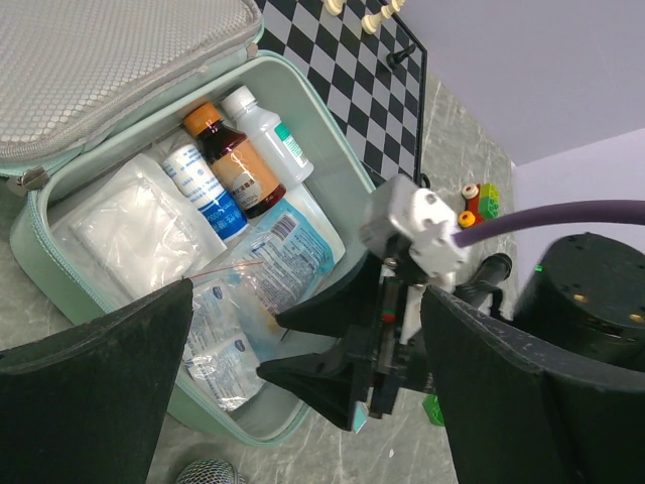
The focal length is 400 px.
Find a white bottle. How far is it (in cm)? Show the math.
Position in the image: (269, 136)
Opposite edges: (234, 92), (304, 178)
Size in the image = √((304 − 234)² + (178 − 92)²) = 111 px
True size ≈ 9.8 cm
Depth = focal length × true size / size in the image = 400 × 9.8 / 111 = 35.3 cm
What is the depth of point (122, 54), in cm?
23.8
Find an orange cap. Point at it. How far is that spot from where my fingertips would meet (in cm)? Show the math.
Where the fingertips would meet: pixel (305, 291), depth ≈ 14.9 cm
Orange cap: pixel (205, 116), depth ≈ 32.3 cm
Forward = object depth − fingertip depth = 32.3 − 14.9 = 17.4 cm
Right of the fingertips ≈ -8.9 cm
Down from the fingertips ≈ -12.3 cm
Total distance = √(forward² + right² + down²) = √(17.4² + (-8.9)² + (-12.3)²) = 23.1 cm
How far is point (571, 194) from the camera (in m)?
0.859
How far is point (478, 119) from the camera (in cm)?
83.8
